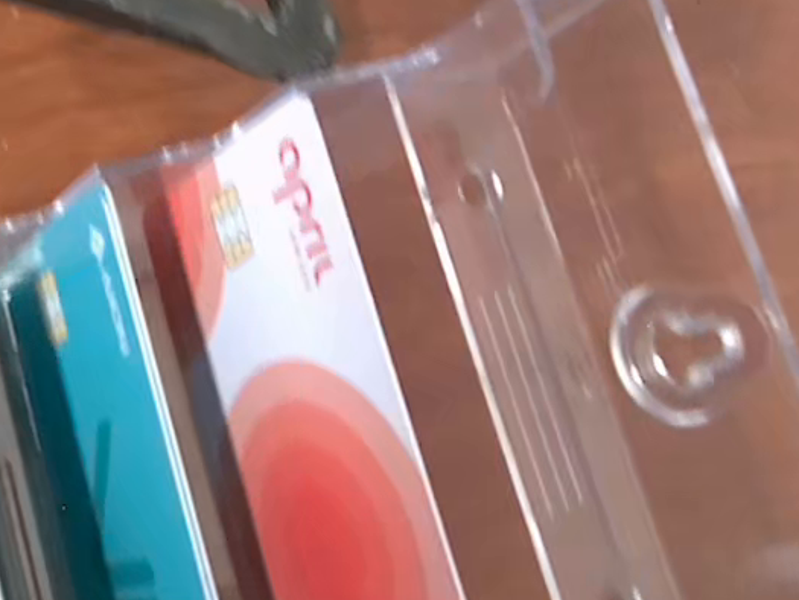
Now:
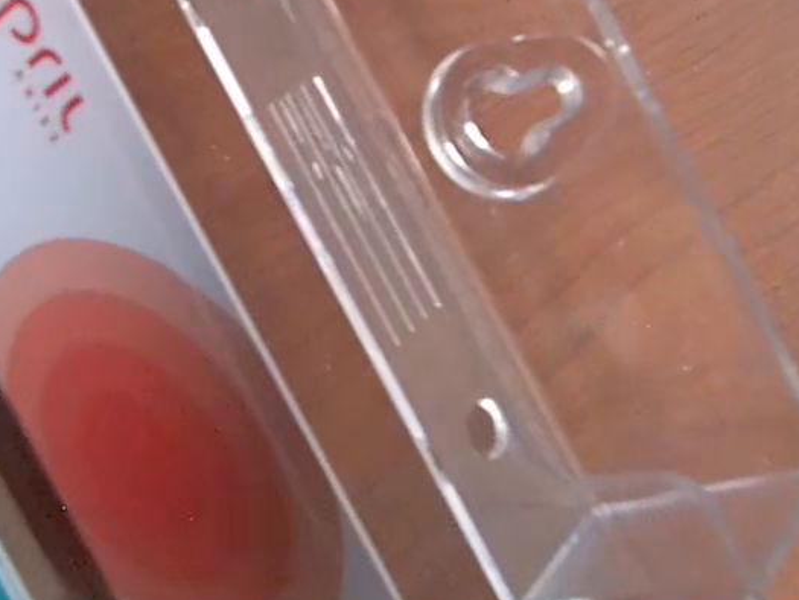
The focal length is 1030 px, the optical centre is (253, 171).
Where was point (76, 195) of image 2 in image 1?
[317, 332]
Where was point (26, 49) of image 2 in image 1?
[301, 219]
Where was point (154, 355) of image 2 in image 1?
[350, 465]
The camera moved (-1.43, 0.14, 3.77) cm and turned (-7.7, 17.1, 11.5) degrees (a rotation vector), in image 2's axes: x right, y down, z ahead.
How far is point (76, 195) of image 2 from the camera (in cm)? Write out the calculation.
Same point in image 1: (317, 332)
Lens distortion: small, but non-square pixels can throw off triangulation
Depth ≈ 11.5 cm
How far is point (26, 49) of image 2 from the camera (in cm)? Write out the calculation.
Same point in image 1: (301, 219)
Lens distortion: small, but non-square pixels can throw off triangulation
Depth ≈ 11.2 cm
